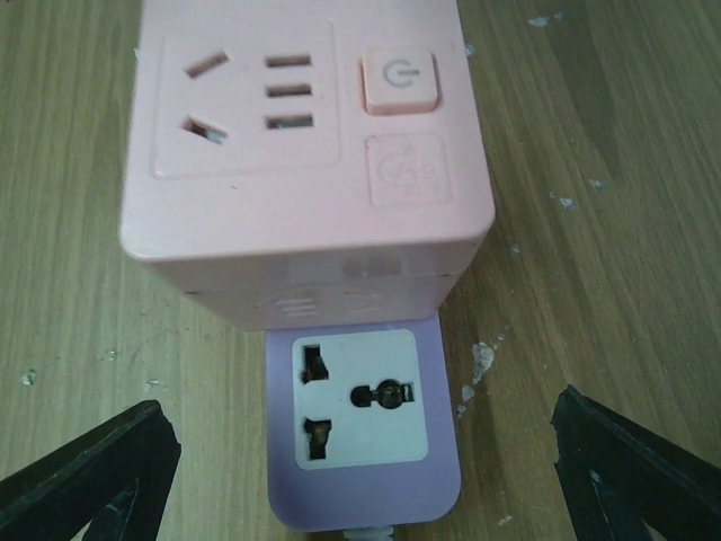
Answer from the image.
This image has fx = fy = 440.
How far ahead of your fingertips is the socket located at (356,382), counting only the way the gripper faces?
0.8 in

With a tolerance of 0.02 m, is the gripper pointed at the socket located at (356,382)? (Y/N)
Y

